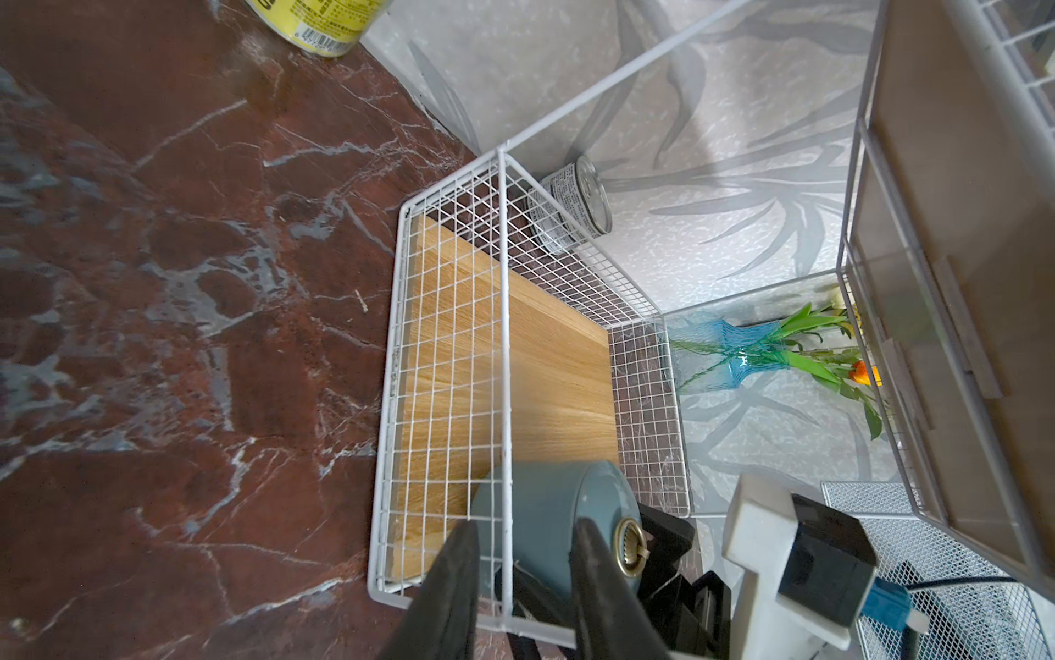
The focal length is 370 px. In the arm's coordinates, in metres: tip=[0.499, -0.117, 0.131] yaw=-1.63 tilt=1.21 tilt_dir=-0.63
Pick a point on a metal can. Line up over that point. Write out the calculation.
Metal can: pixel (324, 26)
Spot straight below the gripper: (301, 528)
Gap right in the picture: about -0.056 m, ignoring height (the point only appears right of the landing spot because of the viewpoint)
Gap up in the picture: about 0.216 m
Picture right, in the arm's axes = (cos(yaw), sin(yaw)) = (cos(-1.63), sin(-1.63)) = (-0.059, -0.998)
Picture up, in the arm's axes = (-sin(yaw), cos(yaw)) = (0.998, -0.059)
Move = gap right * picture right + gap up * picture up = -0.056 * (-0.059, -0.998) + 0.216 * (0.998, -0.059) = (0.219, 0.043) m
Target = tip + move = (0.499, -0.117) + (0.219, 0.043) = (0.718, -0.074) m
Distance to move = sqrt(0.219^2 + 0.043^2) = 0.223 m
Lined up before the move (within 0.02 m)? 0.223 >= 0.02, so no
